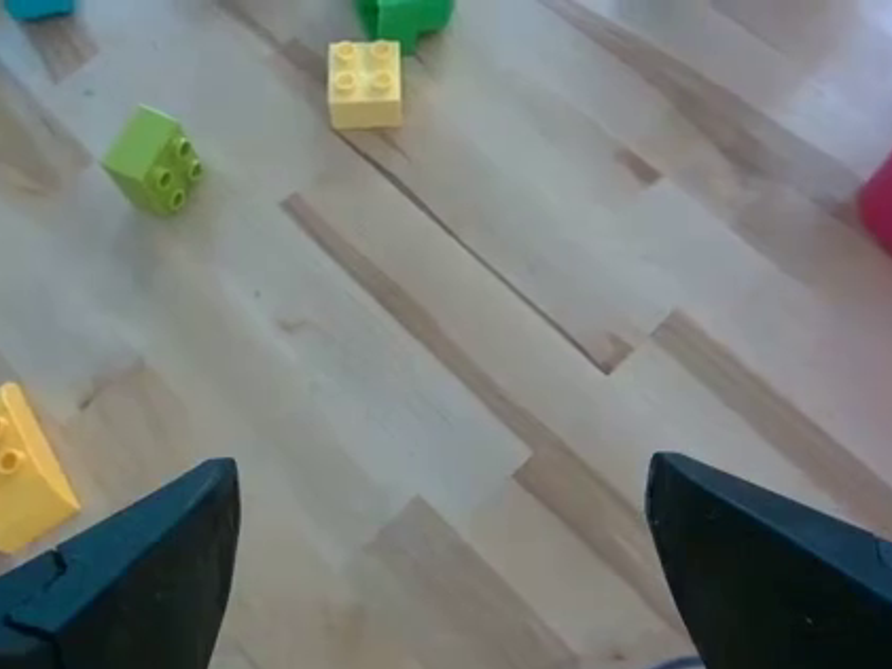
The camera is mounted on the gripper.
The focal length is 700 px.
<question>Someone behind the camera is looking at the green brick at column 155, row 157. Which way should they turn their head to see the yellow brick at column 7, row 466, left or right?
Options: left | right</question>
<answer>left</answer>
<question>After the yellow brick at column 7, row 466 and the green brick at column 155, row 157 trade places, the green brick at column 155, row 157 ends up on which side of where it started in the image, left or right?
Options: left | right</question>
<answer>left</answer>
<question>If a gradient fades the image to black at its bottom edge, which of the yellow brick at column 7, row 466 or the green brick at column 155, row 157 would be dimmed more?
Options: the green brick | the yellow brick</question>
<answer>the yellow brick</answer>
